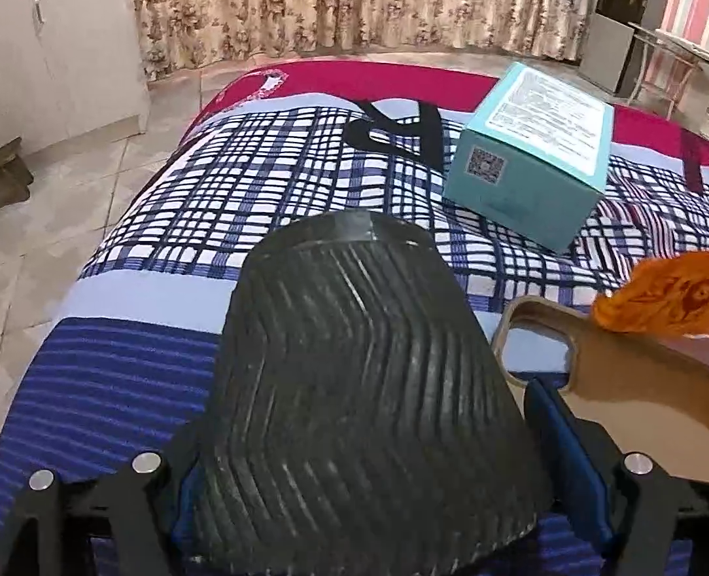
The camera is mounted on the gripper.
* **farther from camera (the surface at (140, 470) vs the surface at (83, 141)):** the surface at (83, 141)
* **measured depth of the surface at (597, 18):** 1850mm
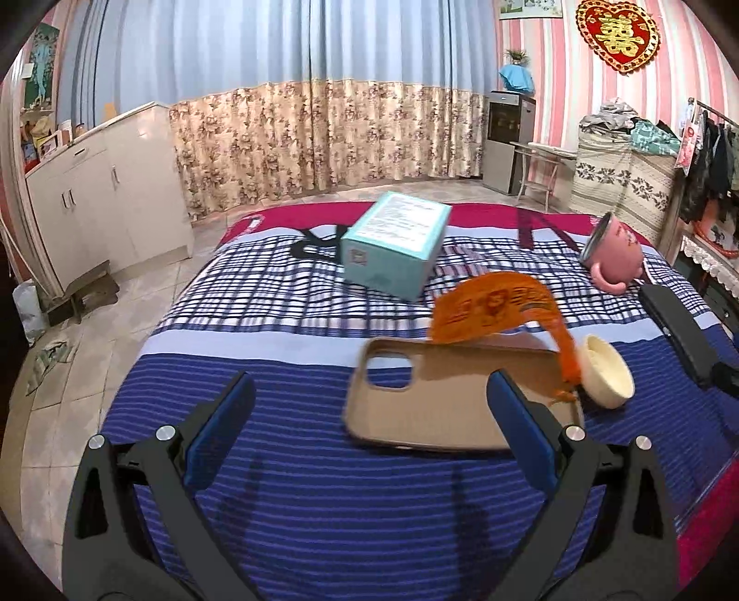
* **farther from camera (the surface at (579, 116) vs the surface at (200, 388)):** the surface at (579, 116)
* **measured depth of the surface at (490, 364):** 179mm
